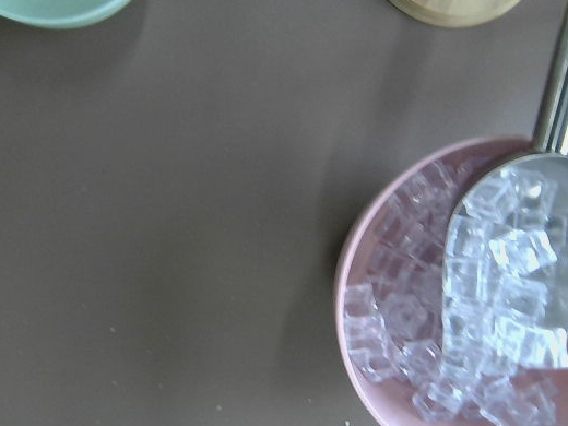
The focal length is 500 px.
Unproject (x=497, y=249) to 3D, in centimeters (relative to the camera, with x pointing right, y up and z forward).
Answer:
(12.3, -2.1, 29.6)

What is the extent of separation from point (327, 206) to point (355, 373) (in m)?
0.130

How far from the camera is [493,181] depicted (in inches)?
11.21

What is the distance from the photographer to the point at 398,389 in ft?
1.130

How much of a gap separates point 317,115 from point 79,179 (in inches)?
6.90

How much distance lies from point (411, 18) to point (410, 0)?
0.59 inches

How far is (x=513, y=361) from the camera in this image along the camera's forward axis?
31.5cm

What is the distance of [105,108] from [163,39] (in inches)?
2.48

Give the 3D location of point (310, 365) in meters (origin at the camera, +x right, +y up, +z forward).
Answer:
(0.020, -0.114, 0.376)

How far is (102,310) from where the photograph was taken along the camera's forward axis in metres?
0.353

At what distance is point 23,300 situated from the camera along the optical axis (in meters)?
0.344

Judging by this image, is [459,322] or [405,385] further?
[405,385]

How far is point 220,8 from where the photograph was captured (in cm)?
36.0

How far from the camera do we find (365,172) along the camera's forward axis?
0.378 meters

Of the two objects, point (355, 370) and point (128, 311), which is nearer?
point (355, 370)

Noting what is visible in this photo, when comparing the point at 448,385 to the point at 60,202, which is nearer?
the point at 448,385

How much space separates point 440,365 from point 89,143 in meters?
0.274

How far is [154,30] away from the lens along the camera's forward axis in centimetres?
35.3

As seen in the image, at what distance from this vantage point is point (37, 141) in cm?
34.3

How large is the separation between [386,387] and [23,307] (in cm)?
25.5

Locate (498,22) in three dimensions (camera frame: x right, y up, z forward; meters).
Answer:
(0.163, 0.145, 0.391)
